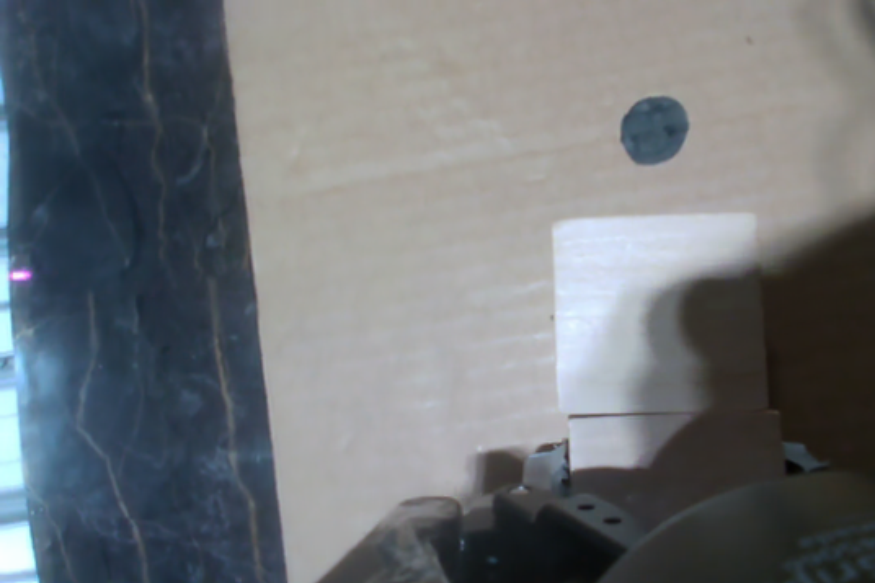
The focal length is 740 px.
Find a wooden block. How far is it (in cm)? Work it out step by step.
Position in the image: (658, 301)
Edge pixels: (555, 318), (759, 311)
Size in the image = √((759 - 555)² + (318 - 311)²) = 204 px
True size ≈ 4.7 cm
Depth = focal length · true size / size in the image = 740 · 4.7 / 204 = 17.0 cm
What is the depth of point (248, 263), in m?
0.24
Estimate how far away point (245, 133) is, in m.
0.24
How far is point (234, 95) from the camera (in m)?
0.25
